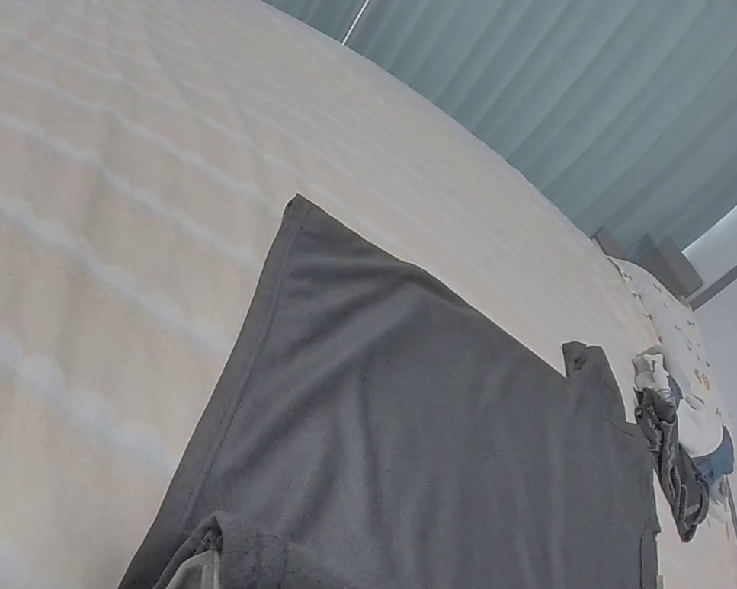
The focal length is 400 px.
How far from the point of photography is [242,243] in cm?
27.8

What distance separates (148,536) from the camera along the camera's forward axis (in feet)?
0.41

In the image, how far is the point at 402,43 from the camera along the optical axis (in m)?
1.45

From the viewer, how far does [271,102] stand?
19.44 inches

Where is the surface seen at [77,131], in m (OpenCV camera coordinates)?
(-0.215, -0.141, 0.249)

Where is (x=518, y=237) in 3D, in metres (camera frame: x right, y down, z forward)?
(0.280, -0.108, 0.763)

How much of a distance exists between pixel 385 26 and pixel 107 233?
1569mm

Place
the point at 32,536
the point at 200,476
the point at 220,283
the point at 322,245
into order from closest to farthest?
the point at 32,536
the point at 200,476
the point at 220,283
the point at 322,245

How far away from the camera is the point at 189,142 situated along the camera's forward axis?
1.064 ft

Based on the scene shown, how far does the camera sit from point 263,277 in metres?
0.27

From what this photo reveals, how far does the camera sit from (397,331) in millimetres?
316

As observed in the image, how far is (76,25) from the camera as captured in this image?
381 mm

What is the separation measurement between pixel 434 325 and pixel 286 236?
0.488ft

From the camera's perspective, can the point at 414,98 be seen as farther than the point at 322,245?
Yes

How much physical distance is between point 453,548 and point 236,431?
0.519ft

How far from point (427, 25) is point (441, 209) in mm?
1209

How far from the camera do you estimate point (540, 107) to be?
1.53m

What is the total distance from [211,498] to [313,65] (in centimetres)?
82.2

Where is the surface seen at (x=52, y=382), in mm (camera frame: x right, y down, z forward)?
(-138, 36, 134)

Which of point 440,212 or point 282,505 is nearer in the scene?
point 282,505

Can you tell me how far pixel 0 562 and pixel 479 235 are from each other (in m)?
0.64

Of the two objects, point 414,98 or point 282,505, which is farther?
point 414,98

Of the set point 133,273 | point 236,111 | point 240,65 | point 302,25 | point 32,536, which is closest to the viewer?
point 32,536
